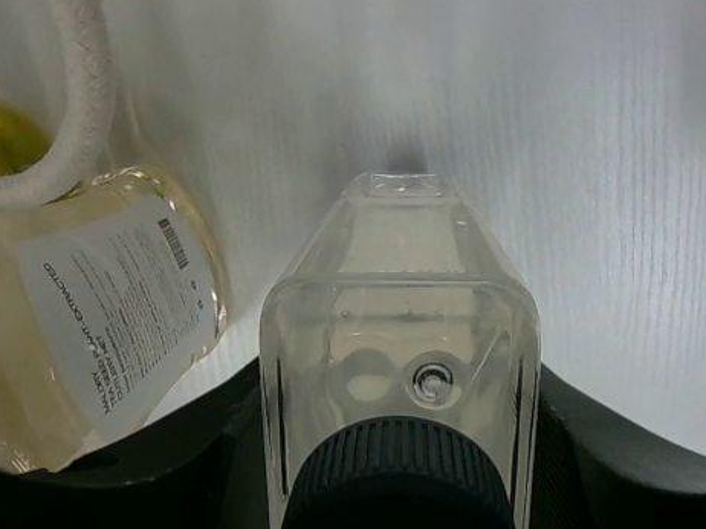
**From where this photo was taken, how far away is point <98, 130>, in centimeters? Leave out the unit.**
14.9

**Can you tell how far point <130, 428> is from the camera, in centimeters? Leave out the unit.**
19.5

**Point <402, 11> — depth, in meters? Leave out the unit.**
0.253

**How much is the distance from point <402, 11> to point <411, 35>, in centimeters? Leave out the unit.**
1.1

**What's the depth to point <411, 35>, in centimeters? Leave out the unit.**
25.5

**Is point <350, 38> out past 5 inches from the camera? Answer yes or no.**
yes

